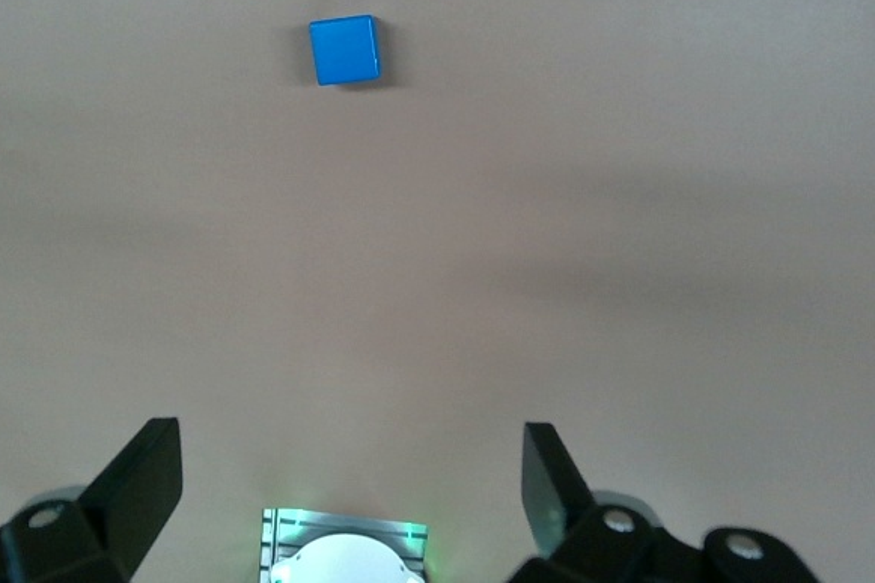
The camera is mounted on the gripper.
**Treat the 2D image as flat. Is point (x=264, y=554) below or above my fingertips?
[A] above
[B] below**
[B]

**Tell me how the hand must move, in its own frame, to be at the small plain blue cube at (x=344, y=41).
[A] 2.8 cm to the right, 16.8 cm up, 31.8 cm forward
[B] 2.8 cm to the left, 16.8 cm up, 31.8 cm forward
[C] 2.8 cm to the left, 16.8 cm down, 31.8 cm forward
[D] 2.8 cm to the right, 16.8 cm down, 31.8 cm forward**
[B]

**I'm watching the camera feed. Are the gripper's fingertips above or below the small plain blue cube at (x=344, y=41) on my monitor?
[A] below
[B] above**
[A]

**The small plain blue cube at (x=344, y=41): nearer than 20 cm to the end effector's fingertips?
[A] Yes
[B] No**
[B]

